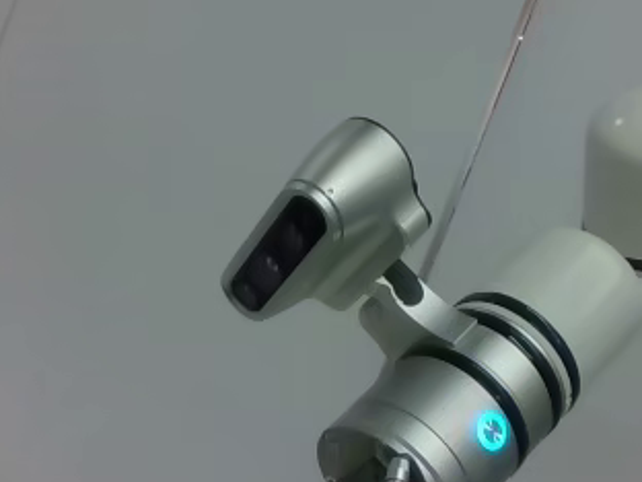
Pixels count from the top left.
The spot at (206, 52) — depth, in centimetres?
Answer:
approximately 89.9 centimetres
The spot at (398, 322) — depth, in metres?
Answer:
approximately 0.532 metres
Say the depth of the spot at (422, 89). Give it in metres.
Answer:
approximately 0.858 metres
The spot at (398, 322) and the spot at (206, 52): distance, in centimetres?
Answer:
approximately 42.0 centimetres
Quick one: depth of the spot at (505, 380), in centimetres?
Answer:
approximately 49.9 centimetres
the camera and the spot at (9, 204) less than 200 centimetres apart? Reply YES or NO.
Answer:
YES
